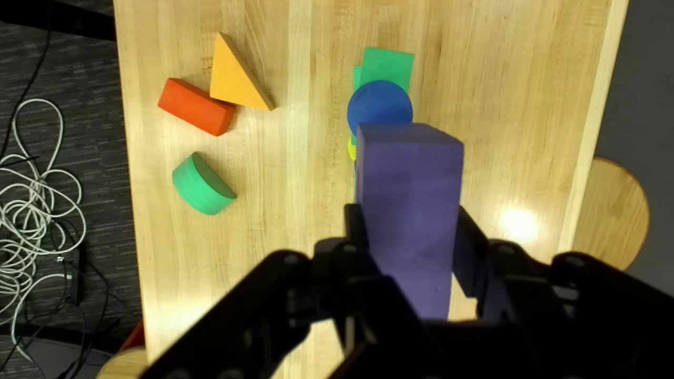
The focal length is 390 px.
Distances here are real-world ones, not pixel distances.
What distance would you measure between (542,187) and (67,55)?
141.3cm

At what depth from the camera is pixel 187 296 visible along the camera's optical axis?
0.556 metres

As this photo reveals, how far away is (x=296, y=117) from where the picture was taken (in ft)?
1.603

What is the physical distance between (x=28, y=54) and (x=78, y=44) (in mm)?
172

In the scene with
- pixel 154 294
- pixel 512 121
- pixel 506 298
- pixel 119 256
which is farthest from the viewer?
pixel 119 256

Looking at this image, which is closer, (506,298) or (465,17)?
(506,298)

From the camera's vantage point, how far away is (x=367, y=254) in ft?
0.412

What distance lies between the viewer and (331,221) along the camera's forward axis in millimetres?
525

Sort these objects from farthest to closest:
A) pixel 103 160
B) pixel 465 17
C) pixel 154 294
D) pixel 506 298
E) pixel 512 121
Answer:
pixel 103 160
pixel 154 294
pixel 512 121
pixel 465 17
pixel 506 298

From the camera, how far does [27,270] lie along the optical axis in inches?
56.09

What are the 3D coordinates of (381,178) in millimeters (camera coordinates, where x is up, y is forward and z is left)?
(4, 153, -18)

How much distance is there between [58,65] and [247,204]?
114.7cm

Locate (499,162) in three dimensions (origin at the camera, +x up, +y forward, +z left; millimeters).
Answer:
(35, 507, -214)

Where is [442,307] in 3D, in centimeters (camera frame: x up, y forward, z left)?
(-4.9, 16.2, -4.4)

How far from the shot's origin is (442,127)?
49.4 centimetres

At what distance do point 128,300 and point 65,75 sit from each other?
827mm

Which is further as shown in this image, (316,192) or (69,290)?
(69,290)

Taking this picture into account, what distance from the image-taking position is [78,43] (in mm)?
1227

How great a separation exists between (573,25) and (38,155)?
1572mm

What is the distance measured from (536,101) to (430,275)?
41.8 cm

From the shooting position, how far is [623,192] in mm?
834

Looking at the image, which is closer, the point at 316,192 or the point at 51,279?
the point at 316,192

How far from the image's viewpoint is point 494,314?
0.395ft
